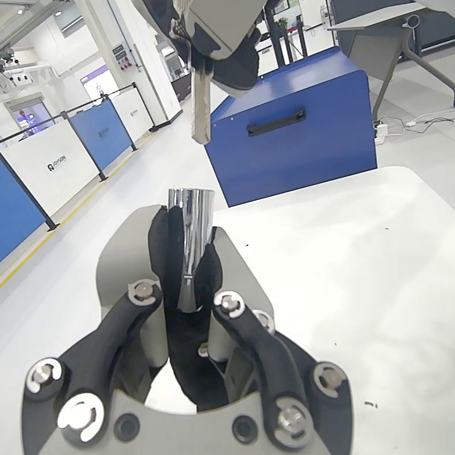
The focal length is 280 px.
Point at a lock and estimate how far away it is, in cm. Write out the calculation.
Position in the image: (191, 230)
Edges: (183, 312), (191, 188)
Span in pixels = sqrt((191 - 183)^2 + (312 - 188)^2) = 124 px
Physical span: about 4.9 cm
Depth = focal length * physical span / span in pixels = 280 * 4.9 / 124 = 11.1 cm
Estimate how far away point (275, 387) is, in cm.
6.5
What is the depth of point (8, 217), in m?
3.085
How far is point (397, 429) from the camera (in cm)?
24.6
